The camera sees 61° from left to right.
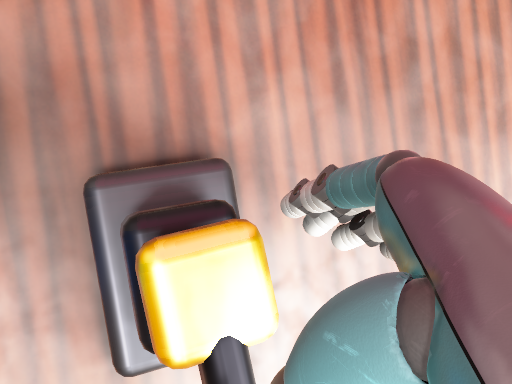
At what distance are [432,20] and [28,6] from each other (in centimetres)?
29.7

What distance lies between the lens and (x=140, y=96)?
278 millimetres

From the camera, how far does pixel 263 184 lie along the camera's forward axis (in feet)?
0.994

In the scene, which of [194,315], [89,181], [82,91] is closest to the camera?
[194,315]

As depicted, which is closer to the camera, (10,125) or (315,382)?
(315,382)

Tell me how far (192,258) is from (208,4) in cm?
20.2

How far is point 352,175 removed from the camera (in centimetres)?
15.8

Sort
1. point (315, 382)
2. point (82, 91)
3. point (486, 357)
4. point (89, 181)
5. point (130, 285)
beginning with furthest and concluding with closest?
point (82, 91), point (89, 181), point (130, 285), point (315, 382), point (486, 357)

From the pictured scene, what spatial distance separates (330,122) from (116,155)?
0.154 metres

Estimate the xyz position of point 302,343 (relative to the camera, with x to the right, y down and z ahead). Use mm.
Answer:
(12, 38, 109)

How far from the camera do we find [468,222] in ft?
0.317

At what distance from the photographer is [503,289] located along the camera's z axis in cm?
7.9

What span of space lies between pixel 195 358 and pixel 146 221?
0.070 m

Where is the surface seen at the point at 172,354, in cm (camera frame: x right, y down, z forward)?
(-3.1, 6.0, 16.0)

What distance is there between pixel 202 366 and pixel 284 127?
186 mm

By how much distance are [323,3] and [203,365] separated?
0.880ft

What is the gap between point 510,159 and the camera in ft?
1.237

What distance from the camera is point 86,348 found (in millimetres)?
263

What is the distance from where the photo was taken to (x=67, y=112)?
0.264m

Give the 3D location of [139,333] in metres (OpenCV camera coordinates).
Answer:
(-0.055, 0.067, 0.207)

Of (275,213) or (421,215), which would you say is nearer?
(421,215)

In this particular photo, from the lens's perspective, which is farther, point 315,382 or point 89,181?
point 89,181

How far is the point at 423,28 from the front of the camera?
13.85 inches
